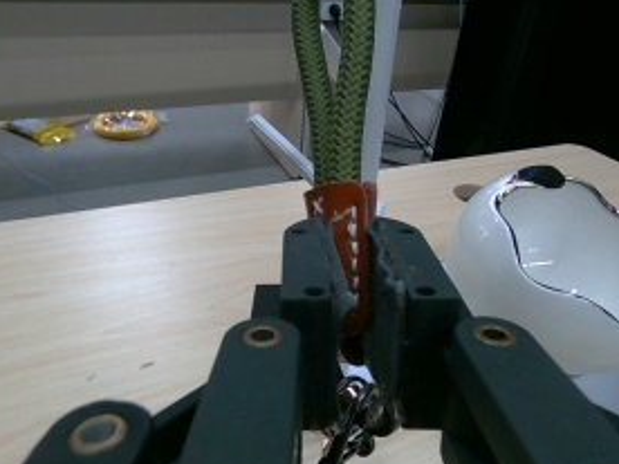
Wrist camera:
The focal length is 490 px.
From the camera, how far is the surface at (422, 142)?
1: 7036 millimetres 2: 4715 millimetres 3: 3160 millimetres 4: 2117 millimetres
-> 4
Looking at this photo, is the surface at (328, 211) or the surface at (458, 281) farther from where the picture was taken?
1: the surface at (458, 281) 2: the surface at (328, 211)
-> 1
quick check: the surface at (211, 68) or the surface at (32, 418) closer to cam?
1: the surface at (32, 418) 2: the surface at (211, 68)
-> 1
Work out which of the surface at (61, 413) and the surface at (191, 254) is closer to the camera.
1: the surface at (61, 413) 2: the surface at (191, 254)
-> 1
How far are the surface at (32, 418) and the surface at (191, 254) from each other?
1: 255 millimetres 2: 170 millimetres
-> 2
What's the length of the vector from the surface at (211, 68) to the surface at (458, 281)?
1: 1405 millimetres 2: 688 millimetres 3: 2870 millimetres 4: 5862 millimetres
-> 1
